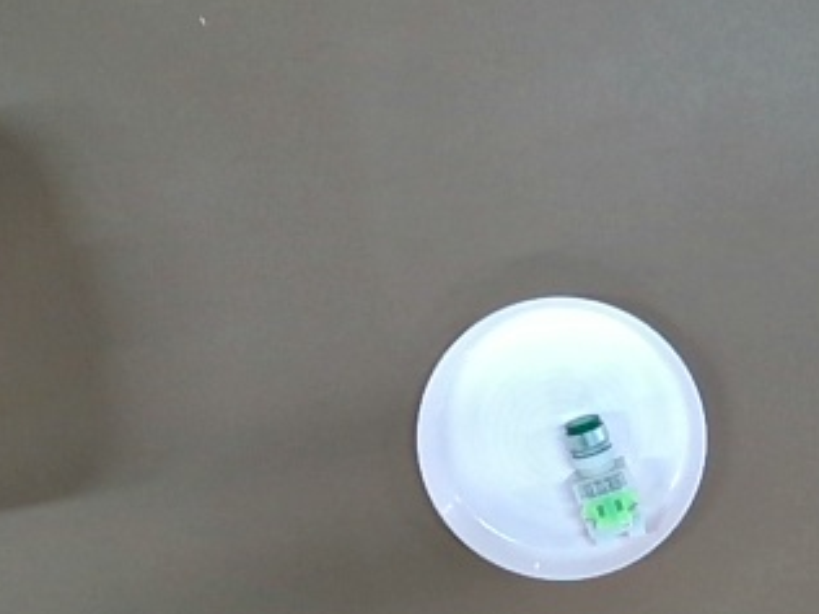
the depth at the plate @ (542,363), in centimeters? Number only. 64.2
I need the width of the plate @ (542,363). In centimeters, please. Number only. 18.4
